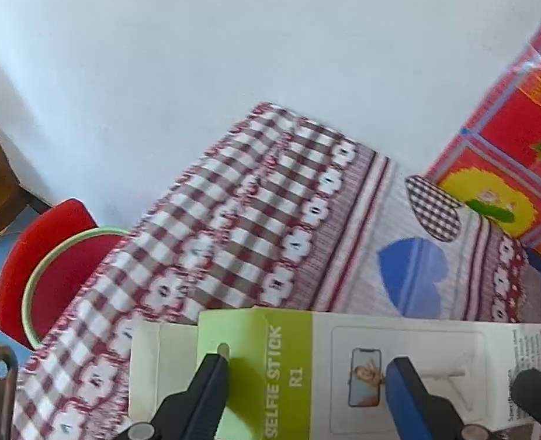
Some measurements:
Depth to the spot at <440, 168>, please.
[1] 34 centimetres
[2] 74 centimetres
[1] 34 centimetres
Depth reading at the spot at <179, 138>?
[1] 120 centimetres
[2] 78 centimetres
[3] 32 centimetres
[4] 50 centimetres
[4] 50 centimetres
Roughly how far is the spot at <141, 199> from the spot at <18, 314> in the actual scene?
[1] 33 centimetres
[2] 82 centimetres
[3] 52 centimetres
[1] 33 centimetres
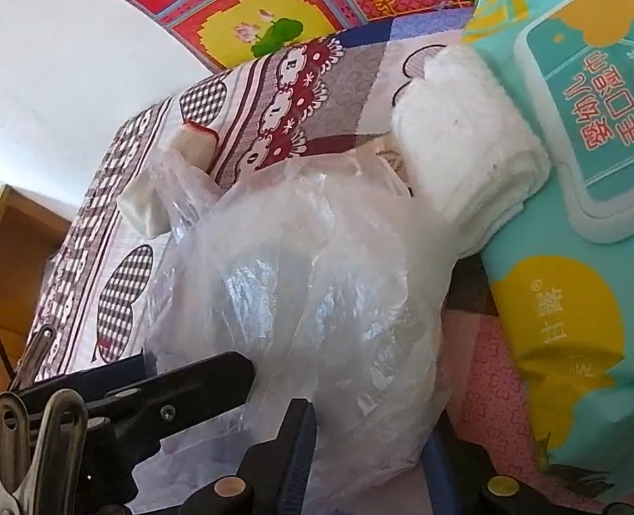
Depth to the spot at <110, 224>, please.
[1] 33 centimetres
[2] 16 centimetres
[1] 33 centimetres
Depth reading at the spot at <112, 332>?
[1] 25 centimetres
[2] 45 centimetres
[1] 25 centimetres
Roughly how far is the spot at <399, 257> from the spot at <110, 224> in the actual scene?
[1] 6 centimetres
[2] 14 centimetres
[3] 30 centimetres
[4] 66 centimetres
[3] 30 centimetres
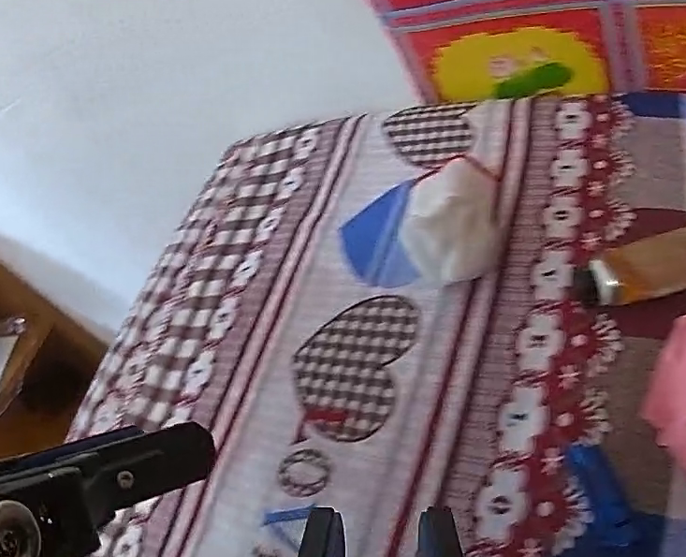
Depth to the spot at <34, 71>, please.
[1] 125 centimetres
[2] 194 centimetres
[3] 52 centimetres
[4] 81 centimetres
[3] 52 centimetres
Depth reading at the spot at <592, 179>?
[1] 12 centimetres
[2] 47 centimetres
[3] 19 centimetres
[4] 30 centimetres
[4] 30 centimetres
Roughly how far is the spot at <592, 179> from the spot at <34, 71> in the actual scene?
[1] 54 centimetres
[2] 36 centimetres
[1] 54 centimetres
